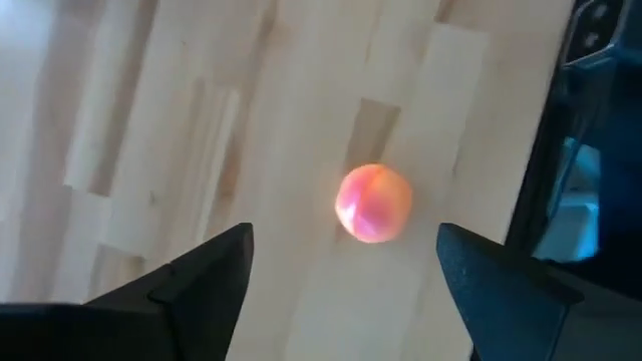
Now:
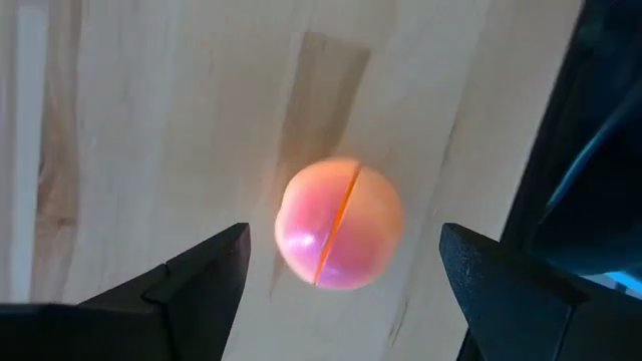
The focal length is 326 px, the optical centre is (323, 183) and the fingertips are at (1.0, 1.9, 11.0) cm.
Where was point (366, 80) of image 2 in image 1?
[398, 123]
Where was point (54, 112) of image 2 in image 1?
[235, 136]
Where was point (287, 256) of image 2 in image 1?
[342, 220]
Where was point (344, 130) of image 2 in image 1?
[383, 151]
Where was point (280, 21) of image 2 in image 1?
[348, 92]
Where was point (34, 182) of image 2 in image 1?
[219, 170]
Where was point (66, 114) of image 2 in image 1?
[240, 137]
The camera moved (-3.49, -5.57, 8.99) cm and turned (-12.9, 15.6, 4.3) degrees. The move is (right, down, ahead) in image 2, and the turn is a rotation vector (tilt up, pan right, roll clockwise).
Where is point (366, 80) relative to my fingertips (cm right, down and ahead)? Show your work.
In image 1: (398, 123)
Lens distortion: small
With the camera's turn undone = (398, 123) rotated by (12.9, -15.6, -4.3) degrees = (302, 42)
Parallax in x = 302 - 366 = -64 px
Pixels from centre = 302 - 323 = -21 px
Depth = (focal length * move right - pixels from centre * move ahead) / parallax = (326 * (-3.49) - (-21) * 8.99) / (-64) = (-1137.74 - (-188.79)) / (-64) = -948.95 / (-64) = 14.8 cm
Right of the camera = (x - centre x) * depth / focal length = (366 - 323) * 14.8 / 326 = 2.0 cm
Down from the camera = (y - centre y) * depth / focal length = (80 - 183) * 14.8 / 326 = -4.7 cm
From the fingertips = (right, down, depth) - fingertips = (2.0, -4.7, 14.8) - (1.0, 1.9, 11.0) = (1.0, -6.6, 3.8) cm
If I closed now, would that point be between the fingertips? no
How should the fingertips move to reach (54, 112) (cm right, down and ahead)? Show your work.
In image 1: (235, 136)
Lens distortion: small
With the camera's turn undone = (235, 136) rotated by (12.9, -15.6, -4.3) degrees = (112, 57)
Parallax in x = 112 - 54 = 58 px
Pixels from centre = 112 - 323 = -211 px
Depth = (focal length * move right - pixels from centre * move ahead) / parallax = (326 * (-3.49) - (-211) * 8.99) / 58 = (-1137.74 - (-1896.89)) / 58 = 759.15 / 58 = 13.1 cm
Right of the camera: about -11.0 cm
Down from the camera: about -2.9 cm
From the fingertips = (right, down, depth) - fingertips = (-11.0, -2.9, 13.1) - (1.0, 1.9, 11.0) = (-12.0, -4.8, 2.1) cm
If I closed now, would that point be between the fingertips? no
